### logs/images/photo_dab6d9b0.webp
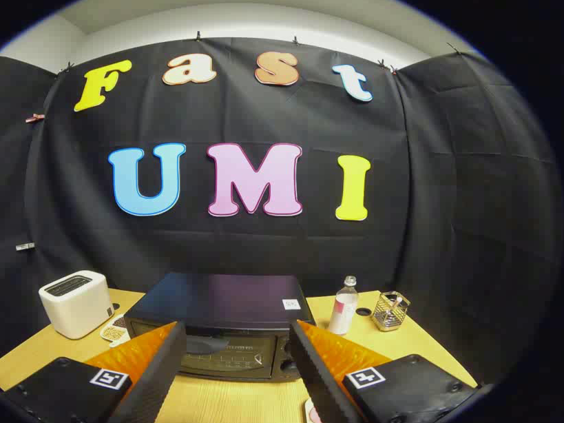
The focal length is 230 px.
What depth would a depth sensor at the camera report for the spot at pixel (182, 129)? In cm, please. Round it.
77
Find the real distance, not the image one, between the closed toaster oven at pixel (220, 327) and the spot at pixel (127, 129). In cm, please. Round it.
91
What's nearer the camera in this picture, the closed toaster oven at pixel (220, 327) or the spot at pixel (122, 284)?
closed toaster oven at pixel (220, 327)
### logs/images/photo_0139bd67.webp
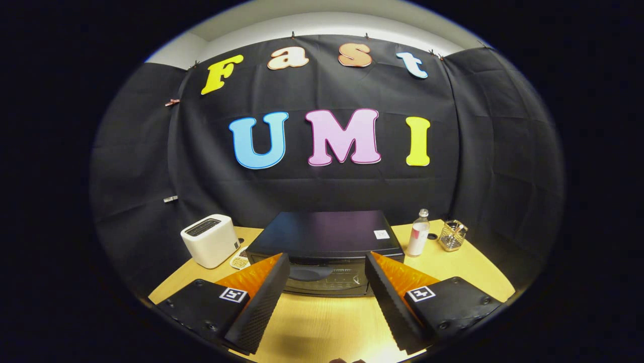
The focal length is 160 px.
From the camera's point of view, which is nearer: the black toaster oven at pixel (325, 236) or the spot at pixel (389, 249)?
spot at pixel (389, 249)
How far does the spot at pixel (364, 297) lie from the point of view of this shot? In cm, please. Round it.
33
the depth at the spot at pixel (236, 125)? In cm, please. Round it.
72
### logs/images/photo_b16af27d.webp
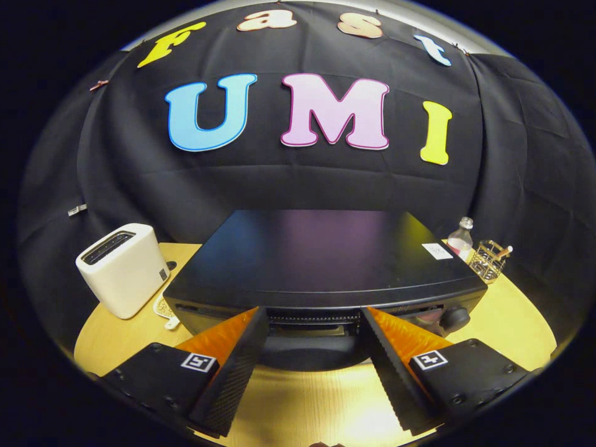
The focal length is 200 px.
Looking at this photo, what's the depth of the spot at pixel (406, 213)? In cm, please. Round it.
32
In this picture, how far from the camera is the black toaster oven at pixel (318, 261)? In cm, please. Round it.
20
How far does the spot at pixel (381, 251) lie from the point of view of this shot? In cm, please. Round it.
21
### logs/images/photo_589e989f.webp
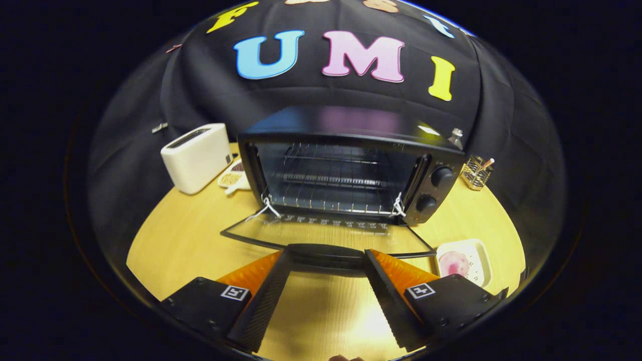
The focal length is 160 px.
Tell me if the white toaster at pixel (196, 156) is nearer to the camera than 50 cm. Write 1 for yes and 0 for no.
1
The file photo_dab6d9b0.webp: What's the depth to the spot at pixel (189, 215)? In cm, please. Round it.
80
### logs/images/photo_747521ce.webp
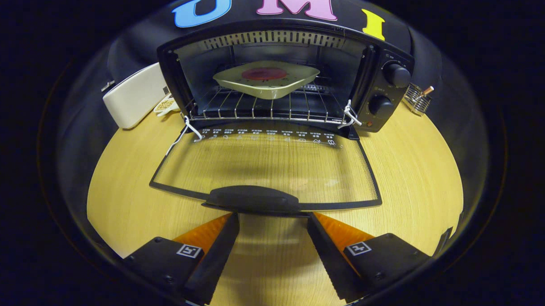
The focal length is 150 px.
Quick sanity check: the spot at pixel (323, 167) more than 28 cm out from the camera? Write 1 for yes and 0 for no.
0
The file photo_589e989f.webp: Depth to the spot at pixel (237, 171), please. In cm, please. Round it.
44
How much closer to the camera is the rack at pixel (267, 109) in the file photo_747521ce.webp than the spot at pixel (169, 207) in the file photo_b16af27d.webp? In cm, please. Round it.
42
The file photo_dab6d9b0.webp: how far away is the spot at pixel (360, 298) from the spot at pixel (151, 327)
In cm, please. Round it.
74
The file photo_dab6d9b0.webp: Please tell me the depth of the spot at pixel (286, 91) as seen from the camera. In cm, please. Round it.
88
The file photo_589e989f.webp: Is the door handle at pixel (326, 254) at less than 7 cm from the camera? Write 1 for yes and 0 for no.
0
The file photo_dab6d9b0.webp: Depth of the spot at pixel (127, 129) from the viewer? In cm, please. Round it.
71
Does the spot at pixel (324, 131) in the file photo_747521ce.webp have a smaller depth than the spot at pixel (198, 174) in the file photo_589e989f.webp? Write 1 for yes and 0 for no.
1
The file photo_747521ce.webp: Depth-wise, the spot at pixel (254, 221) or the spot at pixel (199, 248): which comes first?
spot at pixel (199, 248)
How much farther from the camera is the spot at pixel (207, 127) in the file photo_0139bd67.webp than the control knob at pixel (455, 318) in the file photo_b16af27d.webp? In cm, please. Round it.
57
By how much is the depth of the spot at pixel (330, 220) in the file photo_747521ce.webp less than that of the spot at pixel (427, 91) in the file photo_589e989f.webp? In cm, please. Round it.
43
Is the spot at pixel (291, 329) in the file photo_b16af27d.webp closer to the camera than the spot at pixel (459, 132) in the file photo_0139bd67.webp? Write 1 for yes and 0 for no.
1
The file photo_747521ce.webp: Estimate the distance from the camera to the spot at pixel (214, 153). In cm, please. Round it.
20
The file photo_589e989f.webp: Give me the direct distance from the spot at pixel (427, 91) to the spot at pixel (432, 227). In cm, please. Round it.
74
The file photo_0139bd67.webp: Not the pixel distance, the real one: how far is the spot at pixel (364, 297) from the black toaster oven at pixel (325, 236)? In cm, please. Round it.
22
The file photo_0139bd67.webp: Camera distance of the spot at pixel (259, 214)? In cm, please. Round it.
83
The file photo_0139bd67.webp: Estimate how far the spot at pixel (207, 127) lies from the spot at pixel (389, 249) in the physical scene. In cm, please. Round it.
107
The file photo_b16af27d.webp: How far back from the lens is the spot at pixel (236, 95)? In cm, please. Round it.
51
